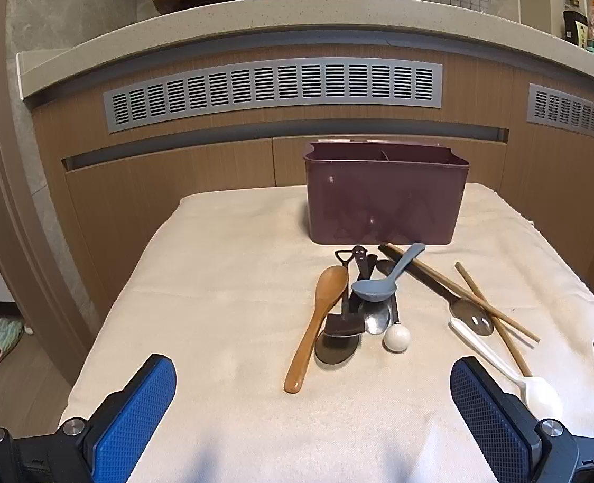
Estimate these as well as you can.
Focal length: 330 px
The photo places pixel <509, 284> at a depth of 0.30 meters.
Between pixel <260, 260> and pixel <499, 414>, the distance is 0.31 meters.
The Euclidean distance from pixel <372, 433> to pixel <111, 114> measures 0.61 meters.
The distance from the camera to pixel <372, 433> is 0.18 meters.
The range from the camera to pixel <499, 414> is 0.07 meters.
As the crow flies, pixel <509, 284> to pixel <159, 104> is 0.58 meters.
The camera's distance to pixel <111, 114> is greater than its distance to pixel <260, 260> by 0.13 meters.
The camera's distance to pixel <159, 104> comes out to 0.49 meters.
